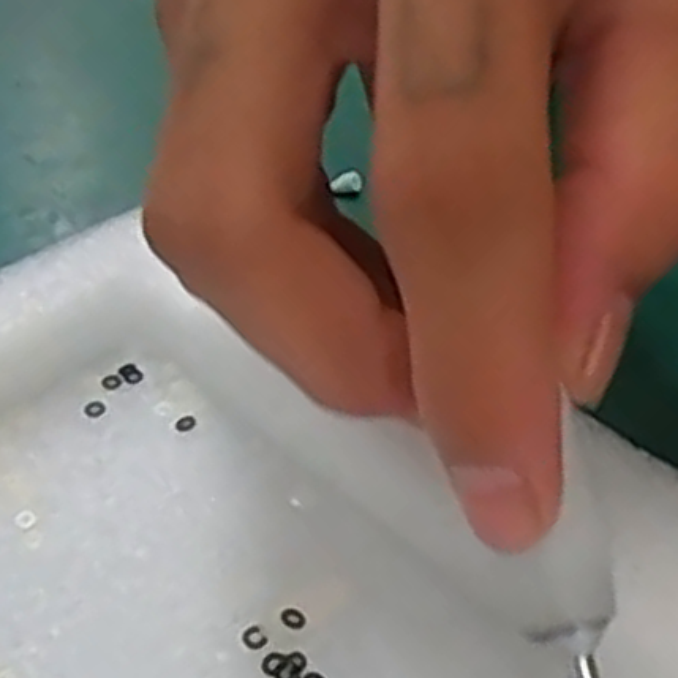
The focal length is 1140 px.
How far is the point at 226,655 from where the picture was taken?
171 mm

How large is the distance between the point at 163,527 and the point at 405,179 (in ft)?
0.295

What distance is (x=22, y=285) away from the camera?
211 millimetres

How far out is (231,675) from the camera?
168 mm

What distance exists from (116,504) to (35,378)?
0.034 m

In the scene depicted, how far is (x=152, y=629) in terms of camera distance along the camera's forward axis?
0.175 m

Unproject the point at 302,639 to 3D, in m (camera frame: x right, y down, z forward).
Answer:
(-0.006, 0.044, 0.172)

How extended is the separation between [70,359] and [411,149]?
11.3 centimetres

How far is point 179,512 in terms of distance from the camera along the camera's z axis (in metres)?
0.192

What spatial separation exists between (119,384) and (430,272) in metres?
0.105

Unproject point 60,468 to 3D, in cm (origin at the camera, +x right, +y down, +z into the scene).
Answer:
(-4.8, 2.2, 19.8)

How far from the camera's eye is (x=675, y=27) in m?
0.153

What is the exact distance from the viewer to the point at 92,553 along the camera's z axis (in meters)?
0.186

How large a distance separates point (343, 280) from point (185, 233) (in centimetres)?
2.2

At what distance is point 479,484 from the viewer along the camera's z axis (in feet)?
0.449

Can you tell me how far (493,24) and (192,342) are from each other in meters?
0.104

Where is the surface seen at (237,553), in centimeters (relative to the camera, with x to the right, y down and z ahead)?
(-1.6, 3.4, 18.5)

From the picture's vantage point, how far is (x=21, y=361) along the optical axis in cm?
20.5
